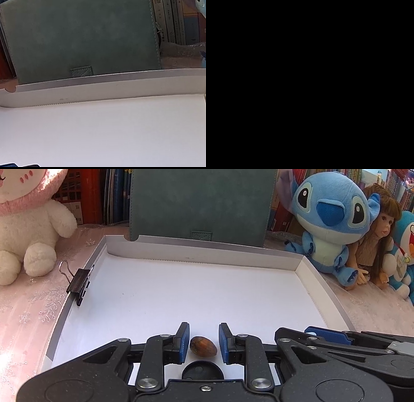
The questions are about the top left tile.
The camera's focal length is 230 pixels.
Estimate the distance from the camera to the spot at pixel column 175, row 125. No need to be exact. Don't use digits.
Two hundred twelve millimetres
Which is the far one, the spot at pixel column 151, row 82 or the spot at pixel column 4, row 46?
The spot at pixel column 4, row 46
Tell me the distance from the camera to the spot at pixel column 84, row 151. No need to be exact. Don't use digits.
Two hundred thirteen millimetres
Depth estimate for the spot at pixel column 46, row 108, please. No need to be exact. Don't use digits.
Two hundred ninety-six millimetres
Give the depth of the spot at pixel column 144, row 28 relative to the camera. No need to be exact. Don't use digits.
Two hundred seventy-five millimetres
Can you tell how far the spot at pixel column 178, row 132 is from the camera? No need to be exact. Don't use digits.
Two hundred four millimetres
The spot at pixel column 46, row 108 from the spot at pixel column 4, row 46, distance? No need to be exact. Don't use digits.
One hundred eighty-three millimetres
